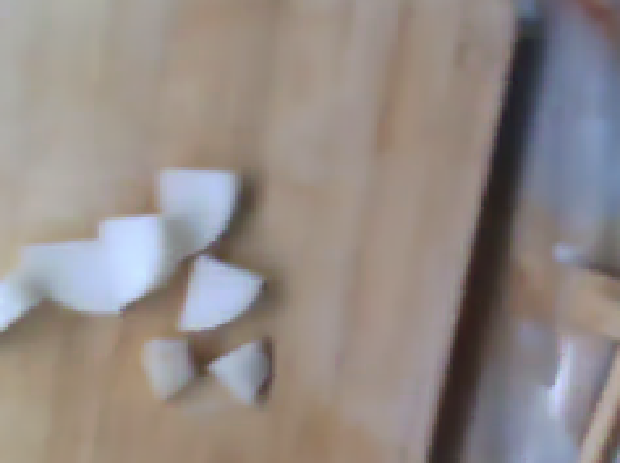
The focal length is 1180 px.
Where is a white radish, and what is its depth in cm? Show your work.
Location: (226, 289)
Edge pixels: (209, 329), (231, 264)
Size in pixels = √((231 − 209)² + (329 − 264)²) = 69 px
True size ≈ 2.4 cm
Depth = focal length × true size ÷ size in pixels = 1180 × 2.4 ÷ 69 = 41.0 cm
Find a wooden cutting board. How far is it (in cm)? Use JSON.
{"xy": [69, 48], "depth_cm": 40.9}
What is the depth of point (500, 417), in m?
0.443
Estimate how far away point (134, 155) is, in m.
0.414
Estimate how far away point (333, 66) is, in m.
0.409
